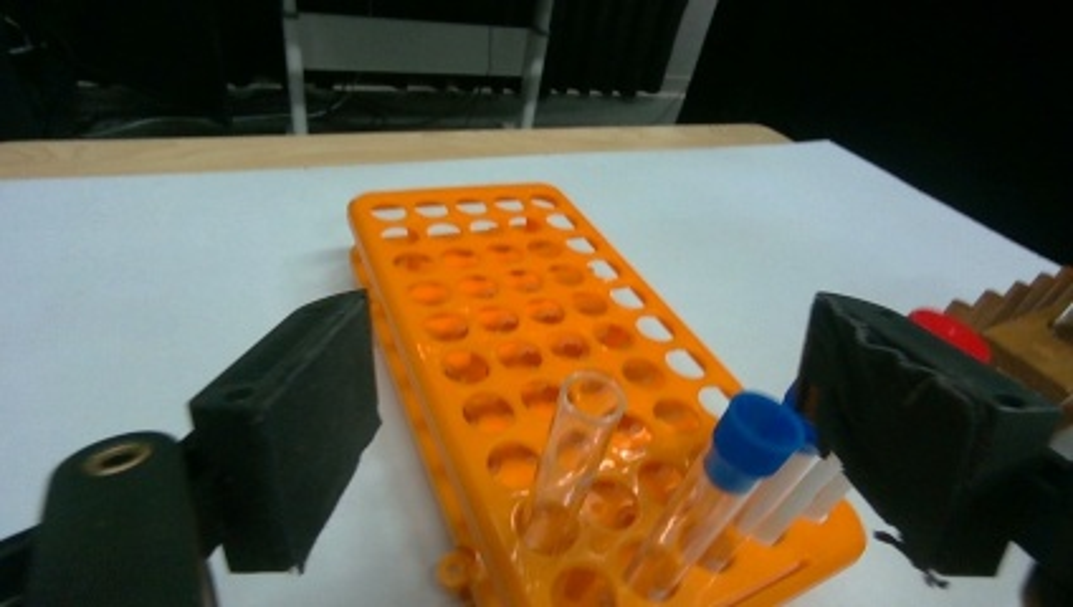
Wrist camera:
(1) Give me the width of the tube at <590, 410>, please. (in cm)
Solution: 1.3 cm.
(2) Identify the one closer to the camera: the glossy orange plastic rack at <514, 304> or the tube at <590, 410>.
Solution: The tube.
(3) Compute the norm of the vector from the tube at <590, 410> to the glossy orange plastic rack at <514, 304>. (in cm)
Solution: 11.2 cm.
